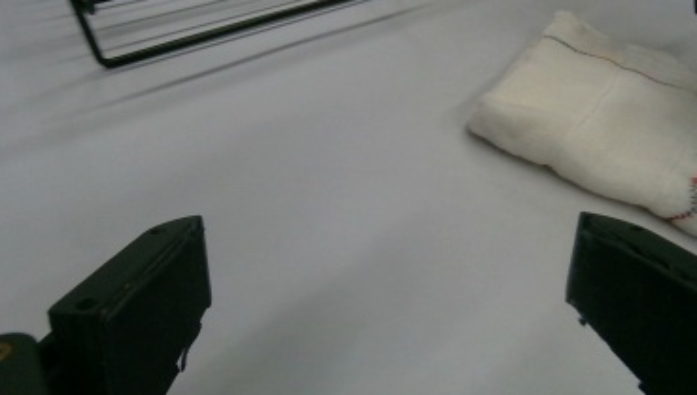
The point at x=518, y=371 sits 14.3 cm from the camera.
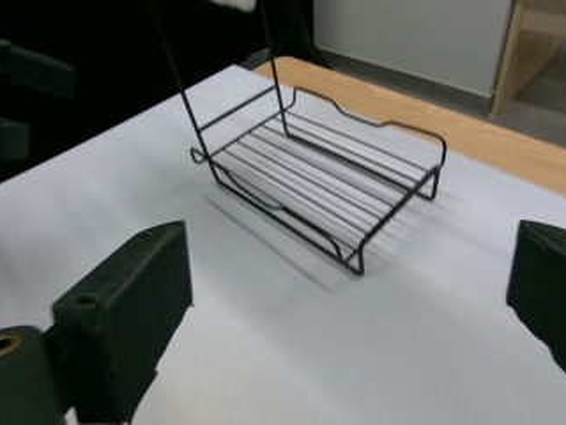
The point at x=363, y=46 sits 163.1 cm from the camera.
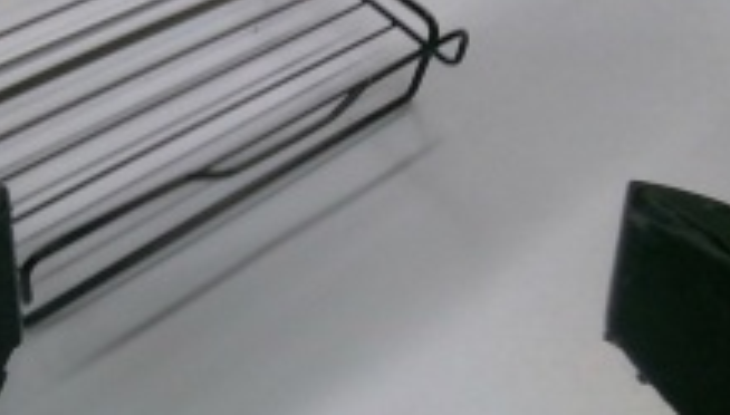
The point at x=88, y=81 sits 31.1 cm from the camera.
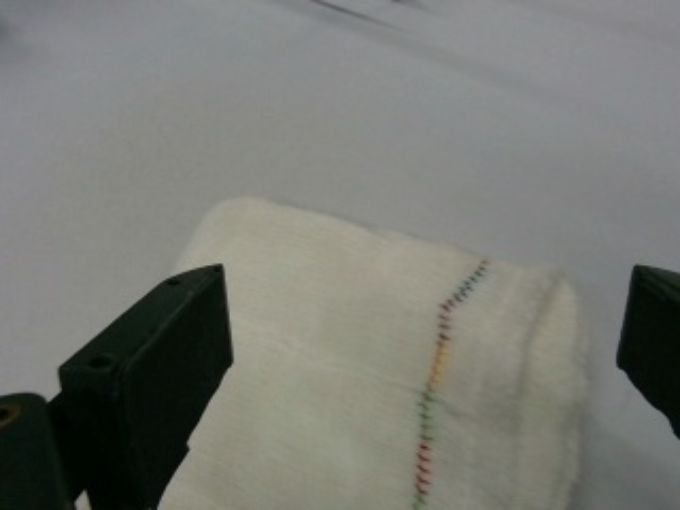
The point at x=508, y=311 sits 15.1 cm from the camera.
